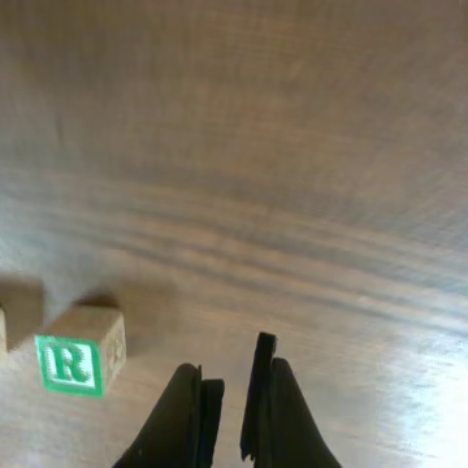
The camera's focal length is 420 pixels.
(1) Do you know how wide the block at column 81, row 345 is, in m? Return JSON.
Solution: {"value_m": 0.042}
